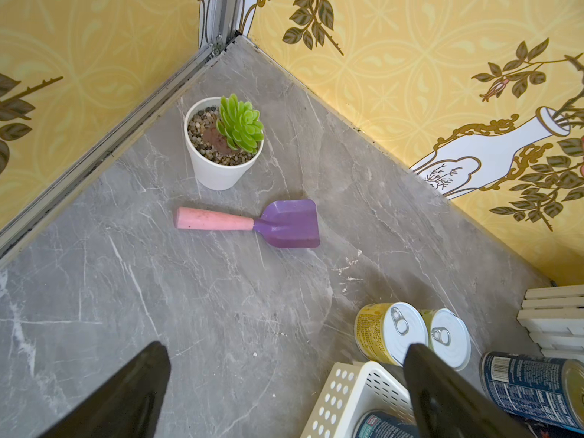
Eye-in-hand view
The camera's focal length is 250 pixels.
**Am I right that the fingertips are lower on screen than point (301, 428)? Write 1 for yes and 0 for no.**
0

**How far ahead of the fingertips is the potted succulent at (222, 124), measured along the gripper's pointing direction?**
221 millimeters

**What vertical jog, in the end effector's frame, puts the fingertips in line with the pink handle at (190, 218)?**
52 millimeters down

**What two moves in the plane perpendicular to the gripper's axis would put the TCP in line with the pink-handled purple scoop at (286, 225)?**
7 millimeters right, then 89 millimeters down

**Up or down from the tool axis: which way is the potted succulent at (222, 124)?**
up

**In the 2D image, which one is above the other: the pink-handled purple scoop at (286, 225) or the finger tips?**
the pink-handled purple scoop at (286, 225)

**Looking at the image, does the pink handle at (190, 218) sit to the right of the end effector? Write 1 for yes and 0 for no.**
0

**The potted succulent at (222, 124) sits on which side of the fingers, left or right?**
left

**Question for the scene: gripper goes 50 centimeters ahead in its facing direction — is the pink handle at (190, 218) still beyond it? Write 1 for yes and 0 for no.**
0

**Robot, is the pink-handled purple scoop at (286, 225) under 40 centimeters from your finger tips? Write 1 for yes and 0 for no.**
1

